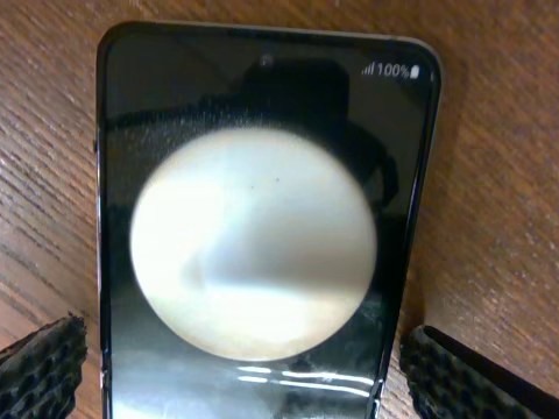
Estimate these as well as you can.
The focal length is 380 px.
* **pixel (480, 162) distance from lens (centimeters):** 9.5
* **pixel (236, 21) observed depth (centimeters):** 8.5
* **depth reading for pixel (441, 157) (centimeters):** 9.4
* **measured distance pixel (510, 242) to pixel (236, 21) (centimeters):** 8.7
